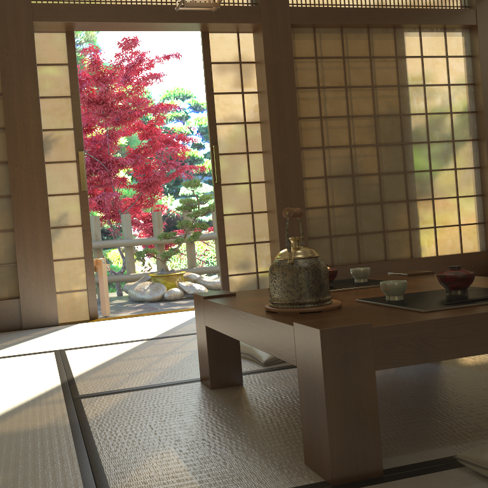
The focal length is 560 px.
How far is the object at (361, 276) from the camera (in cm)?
217.1
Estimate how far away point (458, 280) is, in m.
1.577
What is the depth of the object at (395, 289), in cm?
162.8
